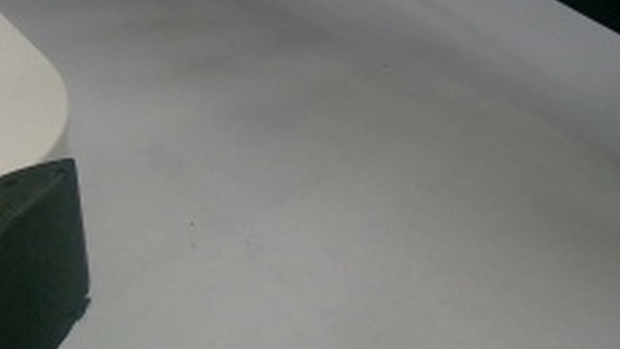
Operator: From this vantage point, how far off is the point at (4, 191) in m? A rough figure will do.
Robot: Looks like 0.08 meters.
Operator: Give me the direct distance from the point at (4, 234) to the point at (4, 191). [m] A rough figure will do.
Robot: ~0.01 meters
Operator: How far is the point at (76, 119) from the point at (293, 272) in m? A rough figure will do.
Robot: Around 0.11 meters, point to point.
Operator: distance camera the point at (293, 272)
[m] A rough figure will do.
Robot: 0.21 meters from the camera.
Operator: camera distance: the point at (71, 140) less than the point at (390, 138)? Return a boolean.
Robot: True
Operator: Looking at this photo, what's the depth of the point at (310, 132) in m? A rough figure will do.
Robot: The point at (310, 132) sits about 0.27 meters away.
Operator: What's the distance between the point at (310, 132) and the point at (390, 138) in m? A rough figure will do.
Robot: I'd say 0.04 meters.
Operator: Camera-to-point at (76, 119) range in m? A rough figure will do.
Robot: Approximately 0.23 meters.
